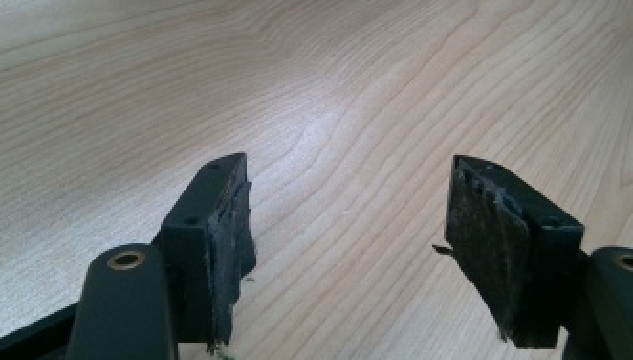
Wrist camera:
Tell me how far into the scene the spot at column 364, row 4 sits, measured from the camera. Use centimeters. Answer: 21.5cm
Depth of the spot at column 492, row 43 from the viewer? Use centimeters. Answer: 24.3cm
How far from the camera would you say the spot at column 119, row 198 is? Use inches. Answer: 5.2in
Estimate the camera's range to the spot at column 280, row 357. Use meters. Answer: 0.131m
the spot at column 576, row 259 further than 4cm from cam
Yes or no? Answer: yes
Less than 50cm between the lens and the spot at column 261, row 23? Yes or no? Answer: yes
